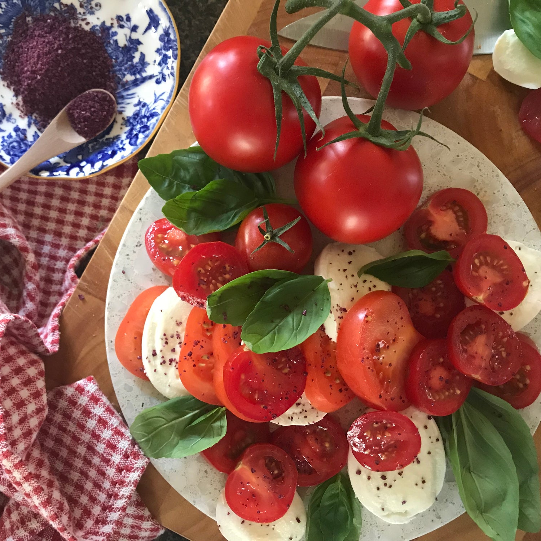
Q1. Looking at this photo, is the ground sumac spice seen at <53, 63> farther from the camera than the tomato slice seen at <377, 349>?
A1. Yes.

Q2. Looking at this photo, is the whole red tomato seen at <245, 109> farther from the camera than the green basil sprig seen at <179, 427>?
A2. No.

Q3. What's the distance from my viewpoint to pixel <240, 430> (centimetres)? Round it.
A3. Approx. 39 cm.

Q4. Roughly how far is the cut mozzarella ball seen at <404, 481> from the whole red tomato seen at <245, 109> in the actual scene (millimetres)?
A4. Approx. 209 mm.

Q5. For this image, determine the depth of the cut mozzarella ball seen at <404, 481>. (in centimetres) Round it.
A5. Approx. 36 cm.

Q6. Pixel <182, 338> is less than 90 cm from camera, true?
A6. Yes.

